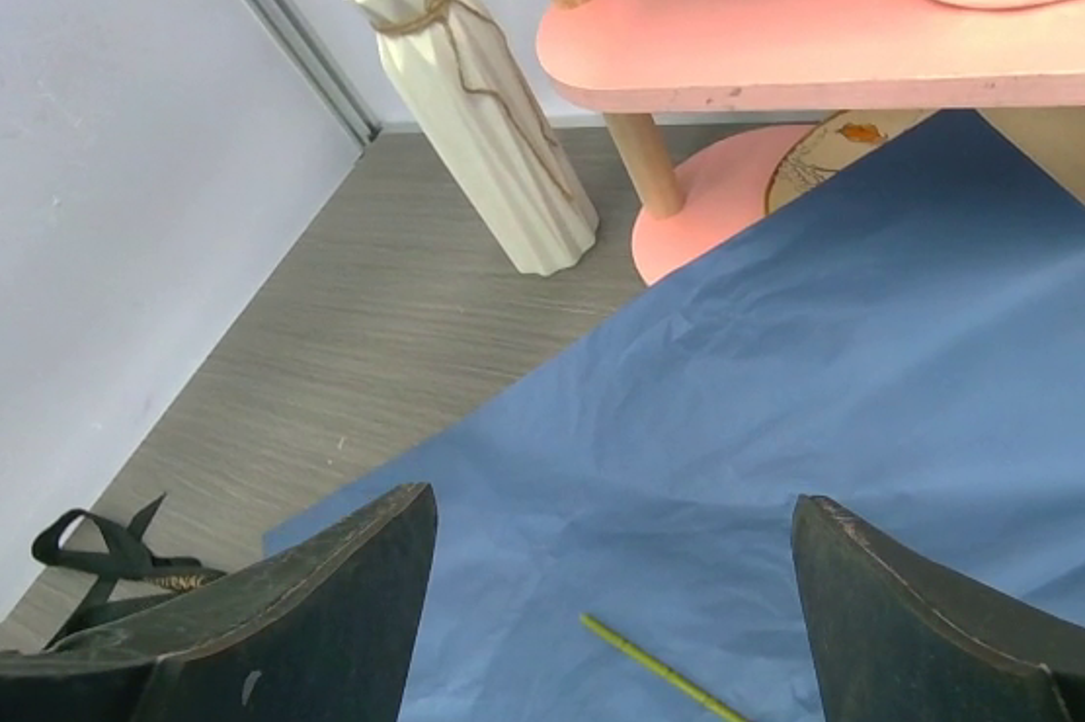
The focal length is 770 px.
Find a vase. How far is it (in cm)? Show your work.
Pixel: (449, 61)
Endpoints: (430, 140), (524, 80)
Size in pixels = √((524 − 430)² + (140 − 80)²) = 112 px
Physical size ≈ 7.5 cm
Depth = focal length × physical size ÷ size in pixels = 770 × 7.5 ÷ 112 = 51.6 cm
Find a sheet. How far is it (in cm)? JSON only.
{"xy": [929, 344], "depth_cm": 40.4}
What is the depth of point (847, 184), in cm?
45.4
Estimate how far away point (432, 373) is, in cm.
60.7
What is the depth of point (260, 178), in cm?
82.0
